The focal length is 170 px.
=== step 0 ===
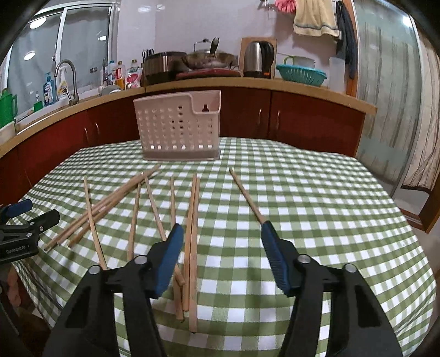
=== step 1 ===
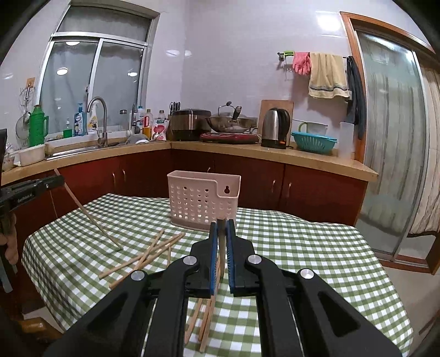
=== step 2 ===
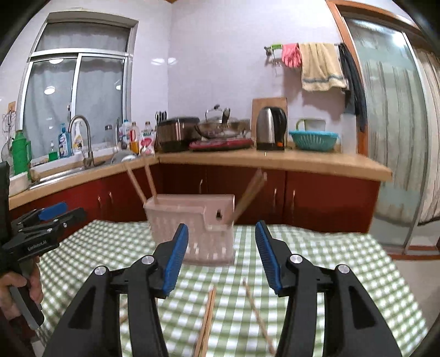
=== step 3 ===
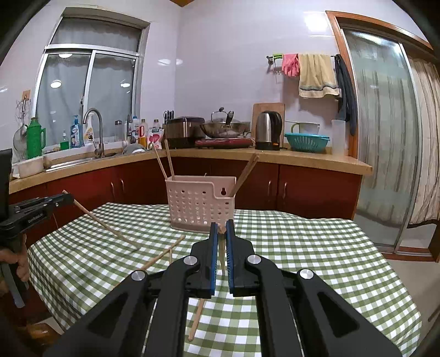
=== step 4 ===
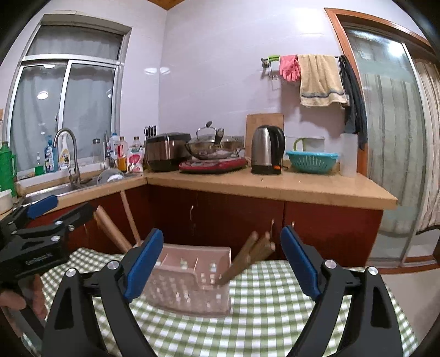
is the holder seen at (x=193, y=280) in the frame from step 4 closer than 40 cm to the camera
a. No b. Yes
b

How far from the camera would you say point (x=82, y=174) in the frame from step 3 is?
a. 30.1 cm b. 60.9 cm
b

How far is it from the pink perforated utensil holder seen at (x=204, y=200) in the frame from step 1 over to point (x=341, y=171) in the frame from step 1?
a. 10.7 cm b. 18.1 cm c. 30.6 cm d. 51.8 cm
d

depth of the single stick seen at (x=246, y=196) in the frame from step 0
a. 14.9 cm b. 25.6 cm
b

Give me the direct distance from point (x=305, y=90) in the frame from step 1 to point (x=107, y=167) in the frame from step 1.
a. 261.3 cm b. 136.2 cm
b

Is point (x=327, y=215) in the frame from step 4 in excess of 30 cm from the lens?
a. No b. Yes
b

